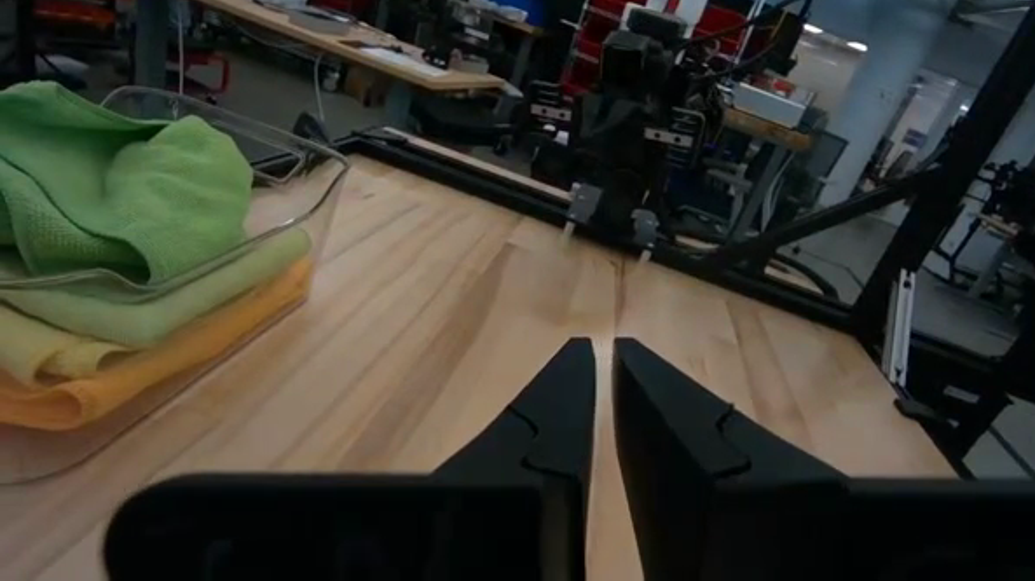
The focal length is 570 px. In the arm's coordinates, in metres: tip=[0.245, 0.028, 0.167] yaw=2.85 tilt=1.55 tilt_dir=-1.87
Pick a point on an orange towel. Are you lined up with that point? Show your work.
Orange towel: at (61, 407)
Where the gripper would land, going straight down: below the image
Error right in the image: about -0.195 m
Error up in the image: about 0.118 m
Image right, in the arm's axes = (cos(yaw), sin(yaw)) = (cos(2.85), sin(2.85)) = (-0.958, 0.287)
Image up, in the arm's axes = (-sin(yaw), cos(yaw)) = (-0.287, -0.958)
Move = error right * image right + error up * image up = -0.195 * (-0.958, 0.287) + 0.118 * (-0.287, -0.958) = (0.153, -0.169) m
Goal = tip + move = (0.245, 0.028) + (0.153, -0.169) = (0.398, -0.141) m
Distance to move = sqrt(0.153^2 + (-0.169)^2) = 0.228 m
Lined up (within 0.02 m)? 0.228 >= 0.02, so no
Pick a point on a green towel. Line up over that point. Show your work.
Green towel: at (124, 189)
Where the gripper would land, going straight down: below the image
Error right in the image: about -0.214 m
Error up in the image: about 0.178 m
Image right, in the arm's axes = (cos(yaw), sin(yaw)) = (cos(2.85), sin(2.85)) = (-0.958, 0.287)
Image up, in the arm's axes = (-sin(yaw), cos(yaw)) = (-0.287, -0.958)
Move = error right * image right + error up * image up = -0.214 * (-0.958, 0.287) + 0.178 * (-0.287, -0.958) = (0.154, -0.232) m
Goal = tip + move = (0.245, 0.028) + (0.154, -0.232) = (0.399, -0.204) m
Distance to move = sqrt(0.154^2 + (-0.232)^2) = 0.278 m
Lined up before the move (within 0.02 m)? 0.278 >= 0.02, so no
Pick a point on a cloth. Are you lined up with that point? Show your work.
Cloth: at (128, 325)
Where the gripper would land, going straight down: below the image
Error right in the image: about -0.189 m
Error up in the image: about 0.148 m
Image right, in the arm's axes = (cos(yaw), sin(yaw)) = (cos(2.85), sin(2.85)) = (-0.958, 0.287)
Image up, in the arm's axes = (-sin(yaw), cos(yaw)) = (-0.287, -0.958)
Move = error right * image right + error up * image up = -0.189 * (-0.958, 0.287) + 0.148 * (-0.287, -0.958) = (0.139, -0.196) m
Goal = tip + move = (0.245, 0.028) + (0.139, -0.196) = (0.384, -0.168) m
Distance to move = sqrt(0.139^2 + (-0.196)^2) = 0.240 m
Lined up (within 0.02 m)? 0.240 >= 0.02, so no
